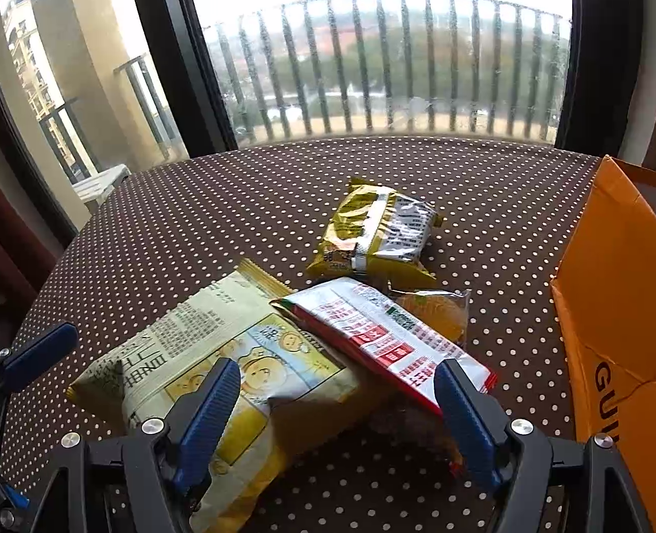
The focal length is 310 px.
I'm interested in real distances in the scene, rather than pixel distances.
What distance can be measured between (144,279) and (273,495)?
0.234 metres

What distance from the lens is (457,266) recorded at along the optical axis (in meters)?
0.223

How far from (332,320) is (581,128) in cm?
63.0

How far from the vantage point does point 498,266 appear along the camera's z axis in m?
0.217

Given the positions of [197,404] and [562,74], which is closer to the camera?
[197,404]

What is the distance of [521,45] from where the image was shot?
373 millimetres

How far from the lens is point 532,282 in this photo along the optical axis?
0.661 feet

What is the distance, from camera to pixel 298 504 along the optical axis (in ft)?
0.429

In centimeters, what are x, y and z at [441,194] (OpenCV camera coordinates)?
(11.0, -7.2, 28.6)

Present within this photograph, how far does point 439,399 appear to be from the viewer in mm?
102

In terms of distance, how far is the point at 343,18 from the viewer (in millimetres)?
416

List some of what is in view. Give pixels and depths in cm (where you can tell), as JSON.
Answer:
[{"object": "box wall", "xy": [641, 330]}, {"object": "gold packet", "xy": [379, 233], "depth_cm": 21.5}, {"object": "chip bag", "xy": [205, 326], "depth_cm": 15.9}]

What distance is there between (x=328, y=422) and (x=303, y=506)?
0.054 meters

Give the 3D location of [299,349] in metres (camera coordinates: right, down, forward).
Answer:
(-0.015, 0.042, 0.152)

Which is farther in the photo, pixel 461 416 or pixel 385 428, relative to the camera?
pixel 385 428

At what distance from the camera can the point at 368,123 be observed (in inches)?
22.50

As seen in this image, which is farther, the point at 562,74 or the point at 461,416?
the point at 562,74

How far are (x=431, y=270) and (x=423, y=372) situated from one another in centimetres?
10.3
